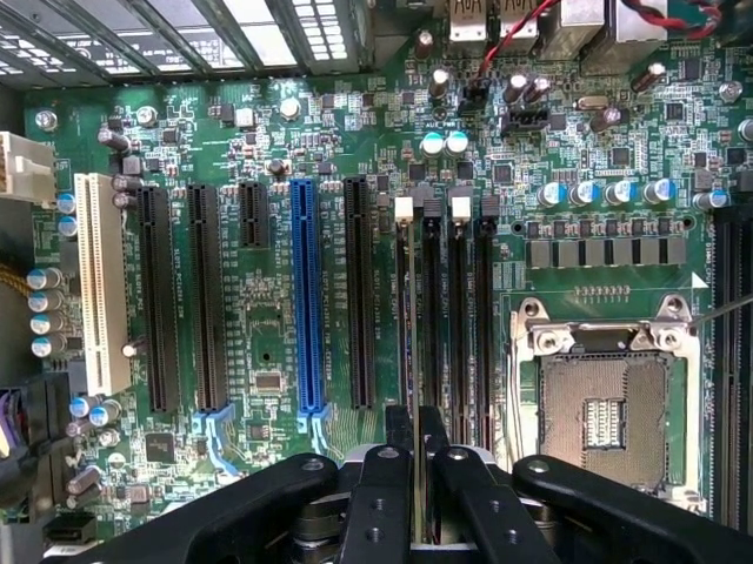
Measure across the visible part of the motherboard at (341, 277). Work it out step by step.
Real span ~ 27.0 cm
Edge pixels: (36, 290), (712, 262)
Span in pixels = sqrt((712 - 36)**2 + (290 - 262)**2) = 677 px
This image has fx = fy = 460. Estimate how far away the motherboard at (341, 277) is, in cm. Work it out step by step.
Depth = focal length * real span / span in pixels = 460 * 27.0 / 677 = 18.3 cm
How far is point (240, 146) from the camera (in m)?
0.185
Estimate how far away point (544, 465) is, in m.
0.105
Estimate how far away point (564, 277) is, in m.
0.183
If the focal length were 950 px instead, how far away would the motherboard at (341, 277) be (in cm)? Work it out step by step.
Depth = focal length * real span / span in pixels = 950 * 27.0 / 677 = 37.9 cm
